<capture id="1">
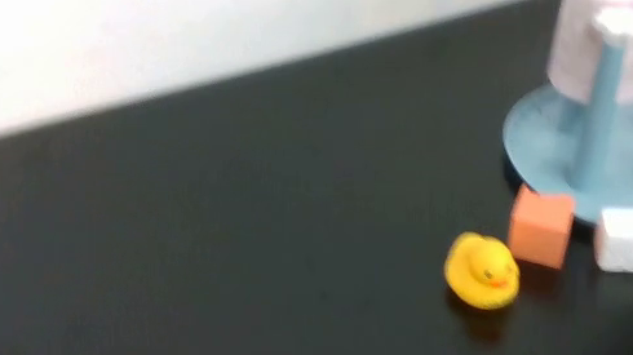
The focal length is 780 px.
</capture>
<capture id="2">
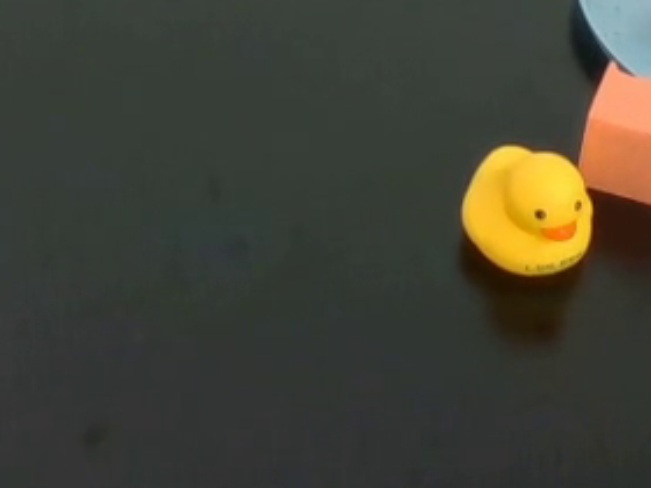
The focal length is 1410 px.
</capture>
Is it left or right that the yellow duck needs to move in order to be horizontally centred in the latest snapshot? Left
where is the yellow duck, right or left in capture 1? Right
